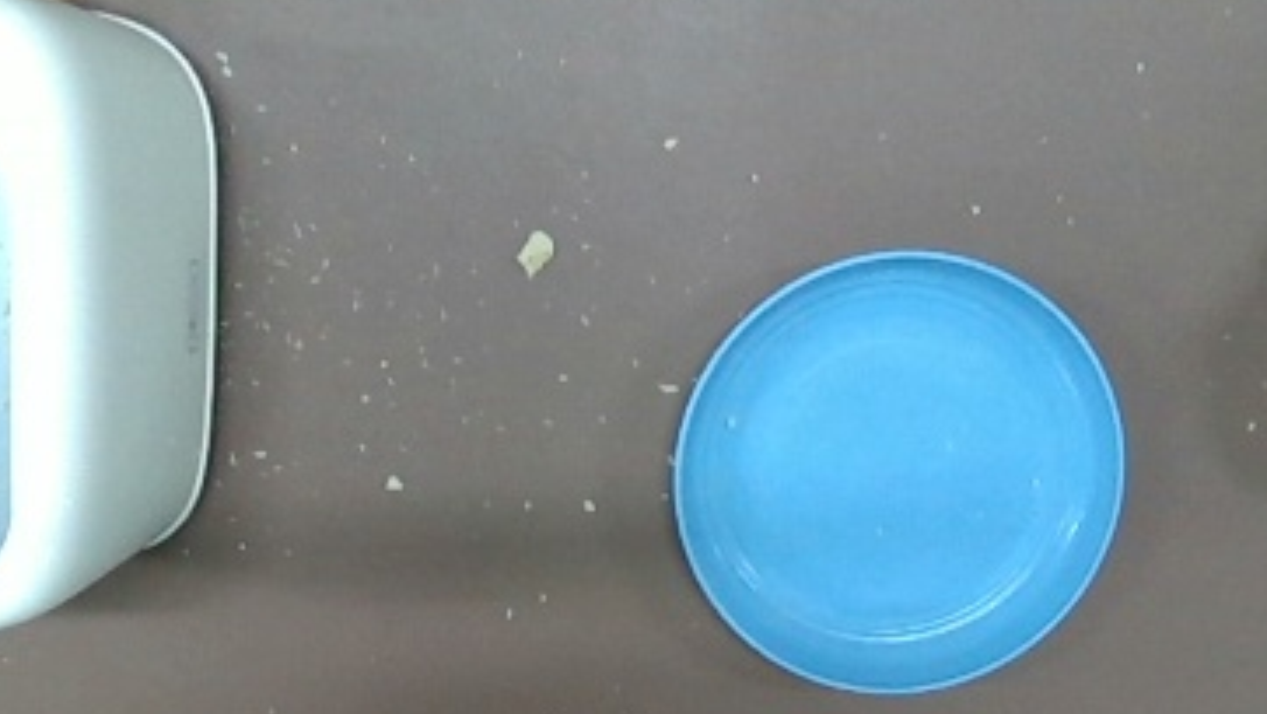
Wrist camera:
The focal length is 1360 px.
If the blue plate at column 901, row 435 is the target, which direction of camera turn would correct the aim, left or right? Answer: right
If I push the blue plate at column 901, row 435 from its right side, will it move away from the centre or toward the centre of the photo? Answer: toward the centre
